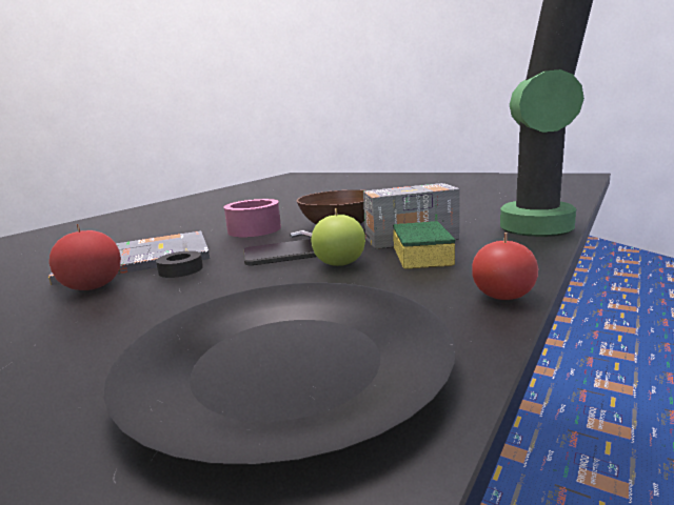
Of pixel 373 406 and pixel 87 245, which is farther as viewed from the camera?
pixel 87 245

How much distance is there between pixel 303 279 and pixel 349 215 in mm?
219

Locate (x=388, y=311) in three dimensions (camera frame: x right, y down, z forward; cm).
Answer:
(4.6, 5.4, 40.4)

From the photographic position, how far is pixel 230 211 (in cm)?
76.4

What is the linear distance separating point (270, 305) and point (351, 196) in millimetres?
449

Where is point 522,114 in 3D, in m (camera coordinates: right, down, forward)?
(0.250, -0.187, 0.608)

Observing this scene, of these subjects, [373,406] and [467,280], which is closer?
[373,406]

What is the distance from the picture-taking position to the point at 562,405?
5.290 ft

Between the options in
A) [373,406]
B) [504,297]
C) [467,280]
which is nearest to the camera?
[373,406]

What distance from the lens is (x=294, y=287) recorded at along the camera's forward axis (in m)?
0.464

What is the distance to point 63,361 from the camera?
1.261 ft

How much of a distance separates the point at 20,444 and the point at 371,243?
47.8 cm

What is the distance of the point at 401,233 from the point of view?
1.917 feet

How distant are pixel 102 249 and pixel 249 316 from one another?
0.779 feet

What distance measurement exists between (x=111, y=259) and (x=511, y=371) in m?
0.467

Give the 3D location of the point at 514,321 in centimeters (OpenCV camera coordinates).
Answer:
(15.7, 6.1, 40.0)

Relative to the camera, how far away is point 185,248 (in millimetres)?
671

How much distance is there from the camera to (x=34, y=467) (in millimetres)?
261

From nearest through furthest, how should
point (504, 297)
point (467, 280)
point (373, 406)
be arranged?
point (373, 406) < point (504, 297) < point (467, 280)

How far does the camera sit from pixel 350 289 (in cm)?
44.9

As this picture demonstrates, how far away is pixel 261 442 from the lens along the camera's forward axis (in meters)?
0.250

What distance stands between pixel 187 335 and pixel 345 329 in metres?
0.139

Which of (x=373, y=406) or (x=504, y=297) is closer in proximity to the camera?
(x=373, y=406)
